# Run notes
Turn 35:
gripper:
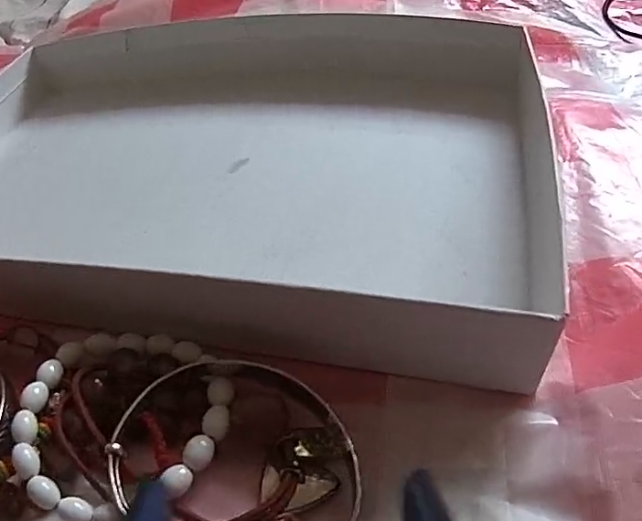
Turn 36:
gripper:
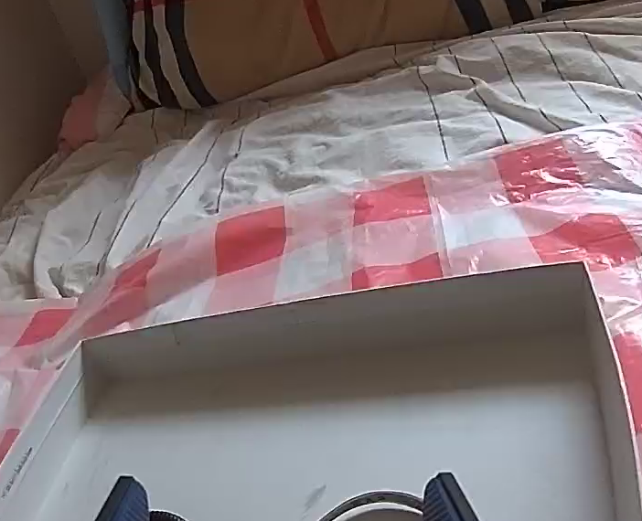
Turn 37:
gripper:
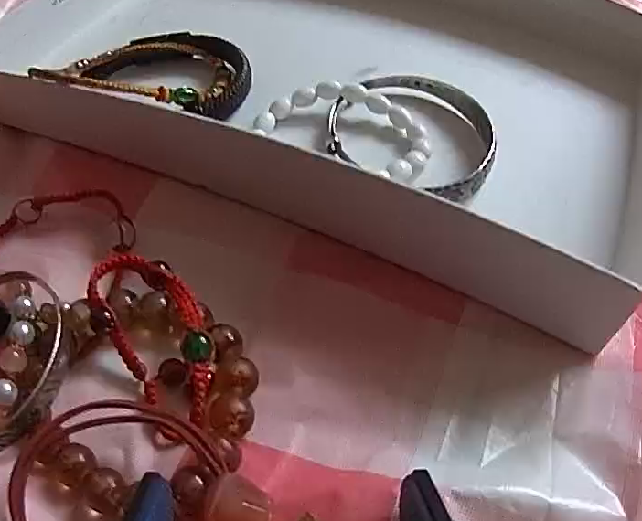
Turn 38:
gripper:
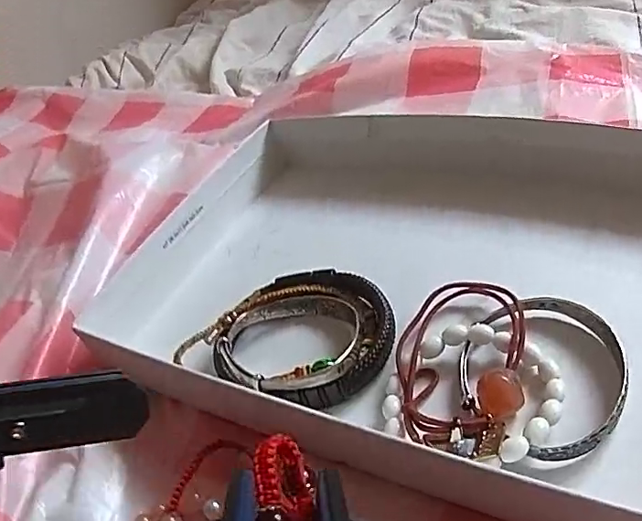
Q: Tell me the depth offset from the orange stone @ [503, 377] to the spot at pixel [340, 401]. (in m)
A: About 0.028 metres
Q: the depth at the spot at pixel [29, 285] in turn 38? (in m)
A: About 0.335 metres
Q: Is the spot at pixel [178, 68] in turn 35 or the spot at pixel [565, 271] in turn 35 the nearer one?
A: The spot at pixel [565, 271] in turn 35
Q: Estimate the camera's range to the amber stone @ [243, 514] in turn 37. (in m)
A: About 0.114 metres
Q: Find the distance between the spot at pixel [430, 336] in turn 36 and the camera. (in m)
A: About 0.263 metres
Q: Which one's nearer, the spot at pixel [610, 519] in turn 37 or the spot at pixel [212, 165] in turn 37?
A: The spot at pixel [610, 519] in turn 37
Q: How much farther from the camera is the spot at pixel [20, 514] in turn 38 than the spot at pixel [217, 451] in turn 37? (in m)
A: 0.075 metres
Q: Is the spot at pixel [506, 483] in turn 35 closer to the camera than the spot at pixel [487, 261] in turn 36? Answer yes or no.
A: Yes
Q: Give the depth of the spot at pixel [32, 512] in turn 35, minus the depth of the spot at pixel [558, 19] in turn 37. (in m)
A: -0.119 metres
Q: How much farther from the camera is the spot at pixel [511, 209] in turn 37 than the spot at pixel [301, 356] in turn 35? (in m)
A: 0.025 metres
